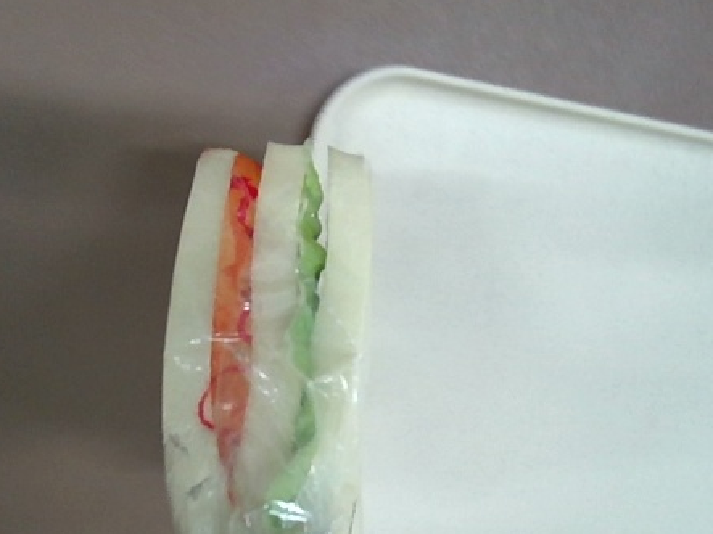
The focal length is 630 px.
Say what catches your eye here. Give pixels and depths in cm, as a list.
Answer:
- cream tray (610,375): 30.7 cm
- sandwich (266,362): 14.4 cm

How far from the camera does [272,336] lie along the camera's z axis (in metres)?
0.147

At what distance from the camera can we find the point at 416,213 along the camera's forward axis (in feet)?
0.895

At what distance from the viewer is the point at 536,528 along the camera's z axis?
325 millimetres

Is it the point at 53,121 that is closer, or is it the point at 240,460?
the point at 240,460

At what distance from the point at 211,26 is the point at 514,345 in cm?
19.1

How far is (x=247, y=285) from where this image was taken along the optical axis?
153 mm

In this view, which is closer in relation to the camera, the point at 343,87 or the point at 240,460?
the point at 240,460

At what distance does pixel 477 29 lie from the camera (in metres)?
0.260

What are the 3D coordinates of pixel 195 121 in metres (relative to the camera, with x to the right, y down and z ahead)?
(-0.065, -0.058, 0.257)

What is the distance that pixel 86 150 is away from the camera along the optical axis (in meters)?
0.255

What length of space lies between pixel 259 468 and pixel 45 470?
0.207 m

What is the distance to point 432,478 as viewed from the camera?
1.009ft

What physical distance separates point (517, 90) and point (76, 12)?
0.175m

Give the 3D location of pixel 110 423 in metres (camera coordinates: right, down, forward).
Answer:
(-0.115, 0.073, 0.286)

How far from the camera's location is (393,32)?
25.7 centimetres

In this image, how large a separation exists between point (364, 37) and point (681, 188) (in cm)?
15.8

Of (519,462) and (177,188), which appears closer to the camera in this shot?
(177,188)
